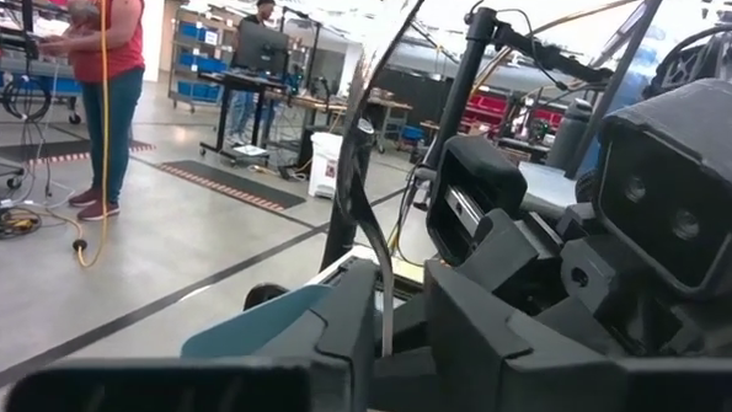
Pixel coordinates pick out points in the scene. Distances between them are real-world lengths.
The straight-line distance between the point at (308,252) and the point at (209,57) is 3.8 m.
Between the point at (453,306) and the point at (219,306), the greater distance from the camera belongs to the point at (219,306).
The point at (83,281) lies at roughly 1.8 m from the camera.
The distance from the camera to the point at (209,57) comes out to 5.2 m.
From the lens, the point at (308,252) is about 2.7 m away.
